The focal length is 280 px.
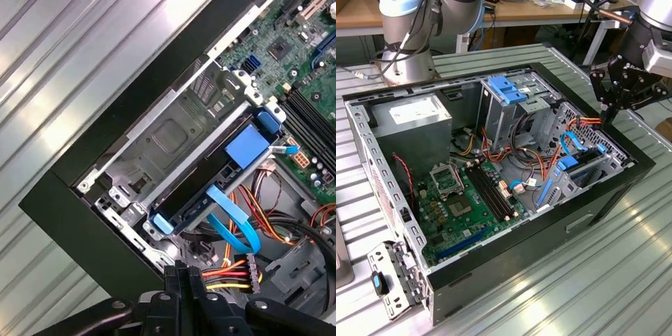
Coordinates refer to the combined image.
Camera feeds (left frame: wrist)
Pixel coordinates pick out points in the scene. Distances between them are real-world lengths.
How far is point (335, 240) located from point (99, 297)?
309 millimetres

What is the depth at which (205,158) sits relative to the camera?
203mm

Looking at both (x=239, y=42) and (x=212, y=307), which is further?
(x=239, y=42)

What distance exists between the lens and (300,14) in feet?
1.027

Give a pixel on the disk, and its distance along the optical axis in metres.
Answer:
[187,184], 0.204 metres

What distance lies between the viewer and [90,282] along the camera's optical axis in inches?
14.71

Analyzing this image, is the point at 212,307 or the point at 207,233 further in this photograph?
the point at 207,233

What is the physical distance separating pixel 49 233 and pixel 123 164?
0.106 metres

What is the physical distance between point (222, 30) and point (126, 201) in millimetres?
133

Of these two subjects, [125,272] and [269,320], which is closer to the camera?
[269,320]

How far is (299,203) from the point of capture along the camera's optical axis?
1.147 feet

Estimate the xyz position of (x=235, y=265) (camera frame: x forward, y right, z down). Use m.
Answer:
(0.172, 0.042, 0.061)

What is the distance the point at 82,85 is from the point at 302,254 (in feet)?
1.087

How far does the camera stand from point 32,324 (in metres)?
0.380

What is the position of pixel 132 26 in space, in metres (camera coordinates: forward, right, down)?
(0.348, -0.044, -0.178)

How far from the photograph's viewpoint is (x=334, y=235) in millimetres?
319

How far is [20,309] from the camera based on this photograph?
0.379m

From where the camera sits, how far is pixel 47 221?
190 millimetres
